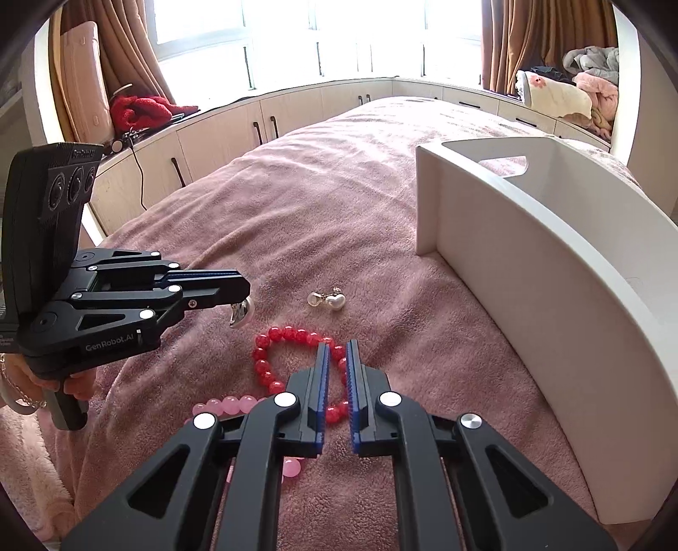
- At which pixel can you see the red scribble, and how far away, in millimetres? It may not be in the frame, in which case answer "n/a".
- n/a
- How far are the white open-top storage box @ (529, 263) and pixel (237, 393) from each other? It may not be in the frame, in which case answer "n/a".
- 186 mm
